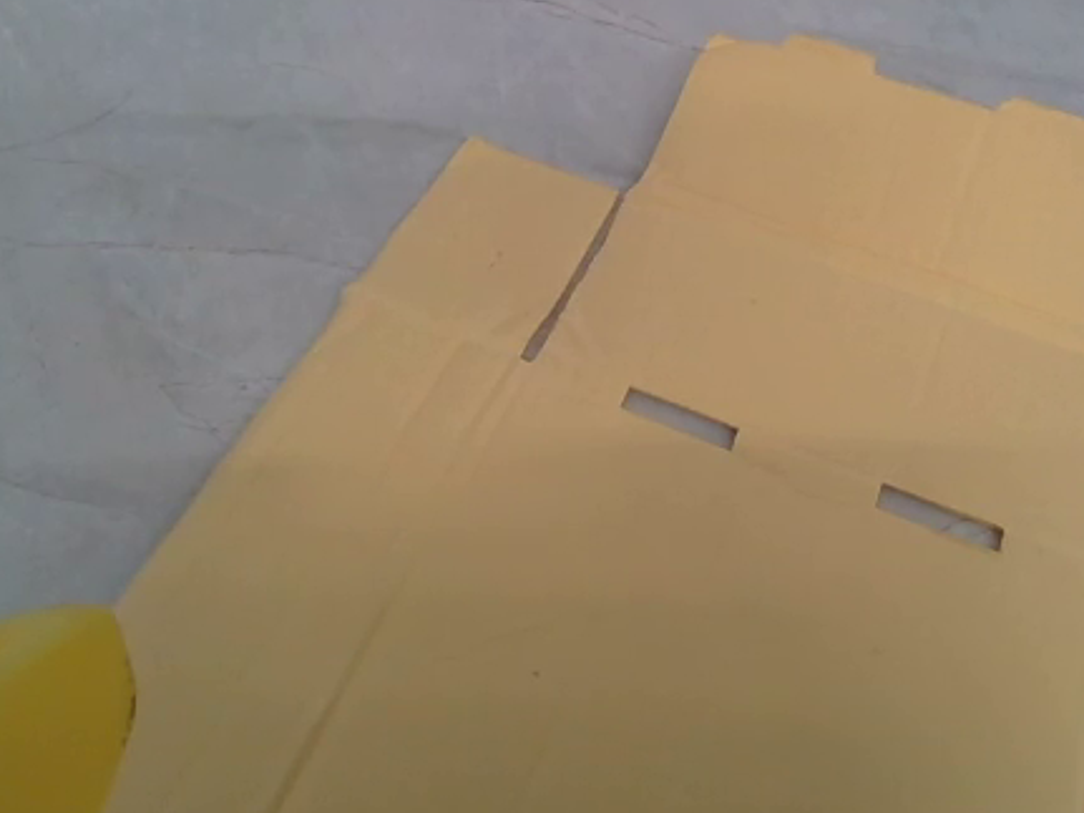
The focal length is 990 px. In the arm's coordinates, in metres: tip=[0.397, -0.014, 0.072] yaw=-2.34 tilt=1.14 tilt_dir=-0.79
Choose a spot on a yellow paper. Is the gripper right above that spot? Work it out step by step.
Yellow paper: at (474, 622)
Spot straight below the gripper: (600, 791)
Gap right in the image ≈ -0.019 m
Gap up in the image ≈ 0.024 m
Image right, in the arm's axes = (cos(yaw), sin(yaw)) = (cos(-2.34), sin(-2.34)) = (-0.696, -0.718)
Image up, in the arm's axes = (-sin(yaw), cos(yaw)) = (0.718, -0.696)
Move = gap right * image right + gap up * image up = -0.019 * (-0.696, -0.718) + 0.024 * (0.718, -0.696) = (0.030, -0.003) m
New position = tip + move = (0.397, -0.014) + (0.030, -0.003) = (0.427, -0.017) m
Distance to move = sqrt(0.030^2 + (-0.003)^2) = 0.030 m
Lined up (within 0.02 m)? 0.030 >= 0.02, so no
